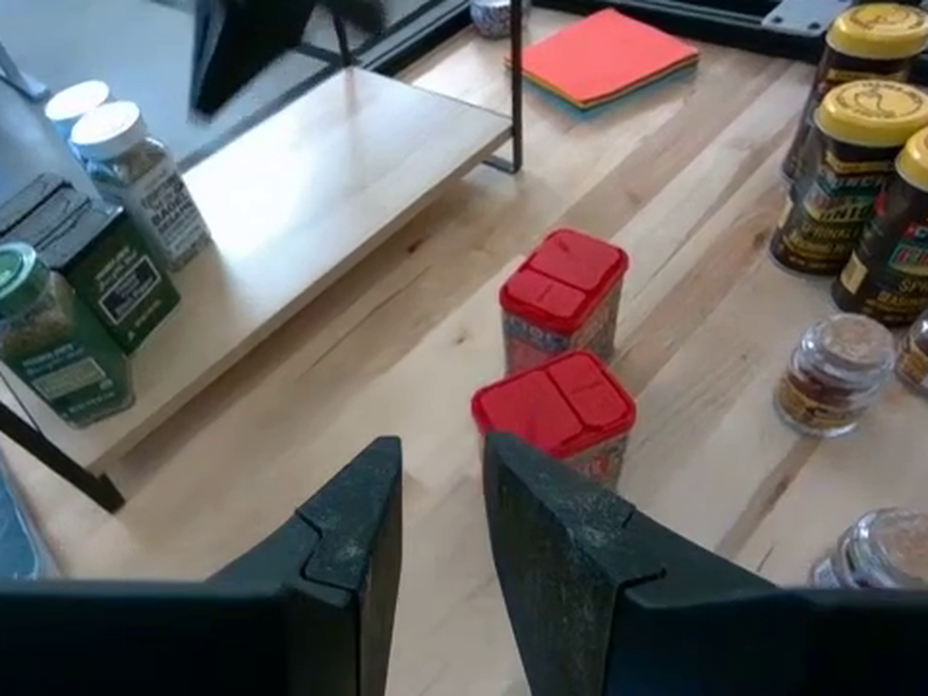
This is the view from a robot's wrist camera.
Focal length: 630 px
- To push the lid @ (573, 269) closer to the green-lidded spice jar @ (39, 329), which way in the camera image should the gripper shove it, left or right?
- left
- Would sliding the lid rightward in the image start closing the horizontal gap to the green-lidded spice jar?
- no
